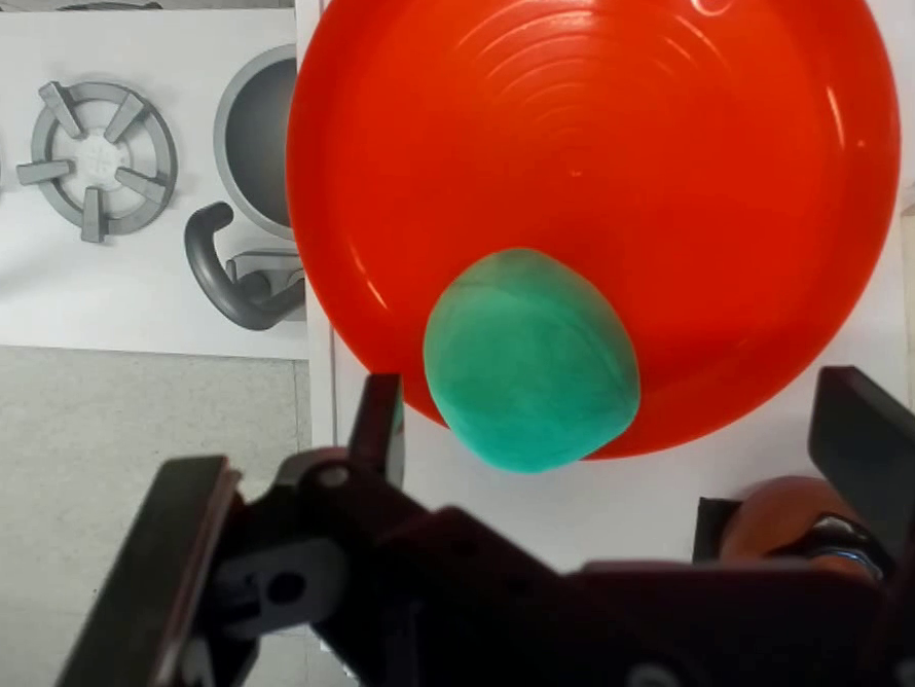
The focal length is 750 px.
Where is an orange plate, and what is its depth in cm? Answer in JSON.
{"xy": [611, 107], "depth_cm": 23.8}
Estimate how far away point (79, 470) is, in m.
1.244
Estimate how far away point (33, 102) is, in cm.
64.7
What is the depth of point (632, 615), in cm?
8.1
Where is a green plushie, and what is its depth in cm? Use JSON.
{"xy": [533, 376], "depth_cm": 19.6}
